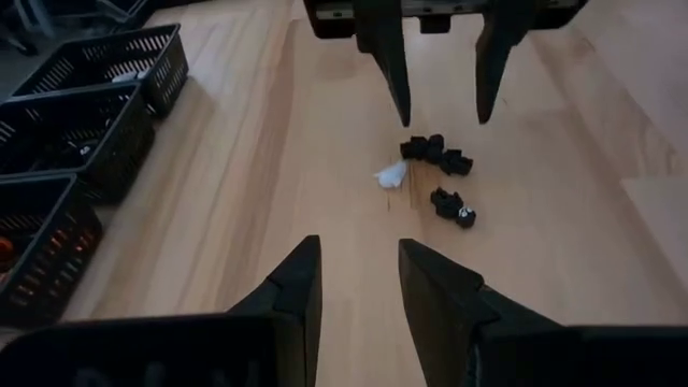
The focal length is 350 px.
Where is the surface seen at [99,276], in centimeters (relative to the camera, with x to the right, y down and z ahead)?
(-18.1, 5.8, 25.2)

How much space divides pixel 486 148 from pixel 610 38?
0.195 metres

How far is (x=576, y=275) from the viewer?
19.9 centimetres

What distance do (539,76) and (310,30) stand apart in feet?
0.884

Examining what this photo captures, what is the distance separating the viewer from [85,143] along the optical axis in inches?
14.17

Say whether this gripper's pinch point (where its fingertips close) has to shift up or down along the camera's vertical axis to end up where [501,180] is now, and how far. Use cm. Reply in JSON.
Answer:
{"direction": "up", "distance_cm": 3.1}

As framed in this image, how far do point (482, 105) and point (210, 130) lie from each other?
250 millimetres

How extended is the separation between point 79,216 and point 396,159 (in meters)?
0.239

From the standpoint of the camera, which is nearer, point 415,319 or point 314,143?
point 415,319

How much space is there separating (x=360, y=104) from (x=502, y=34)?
0.475 feet

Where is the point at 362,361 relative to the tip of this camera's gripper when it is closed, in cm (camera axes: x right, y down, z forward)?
(-0.1, 7.0, 7.9)

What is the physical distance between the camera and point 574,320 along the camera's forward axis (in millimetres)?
183

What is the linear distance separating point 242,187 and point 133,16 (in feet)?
1.347

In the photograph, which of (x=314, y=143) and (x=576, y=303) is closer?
(x=576, y=303)

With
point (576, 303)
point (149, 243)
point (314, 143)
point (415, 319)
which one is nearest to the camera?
point (415, 319)

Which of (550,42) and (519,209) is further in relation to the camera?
(550,42)

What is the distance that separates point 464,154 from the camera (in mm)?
269

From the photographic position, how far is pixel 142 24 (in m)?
0.522

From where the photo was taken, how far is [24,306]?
8.31 inches

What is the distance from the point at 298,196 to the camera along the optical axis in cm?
26.9

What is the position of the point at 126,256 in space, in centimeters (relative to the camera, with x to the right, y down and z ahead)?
(-16.6, 4.5, 26.0)

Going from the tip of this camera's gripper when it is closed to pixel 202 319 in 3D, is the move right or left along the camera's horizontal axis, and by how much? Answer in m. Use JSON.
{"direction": "left", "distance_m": 0.025}

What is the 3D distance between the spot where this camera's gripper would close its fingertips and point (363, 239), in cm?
12.7

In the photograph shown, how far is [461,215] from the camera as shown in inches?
8.81

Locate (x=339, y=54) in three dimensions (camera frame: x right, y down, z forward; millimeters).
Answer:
(-8, -159, 388)

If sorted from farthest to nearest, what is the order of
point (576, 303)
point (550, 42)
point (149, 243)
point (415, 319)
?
1. point (550, 42)
2. point (149, 243)
3. point (576, 303)
4. point (415, 319)

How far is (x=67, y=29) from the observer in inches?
71.20
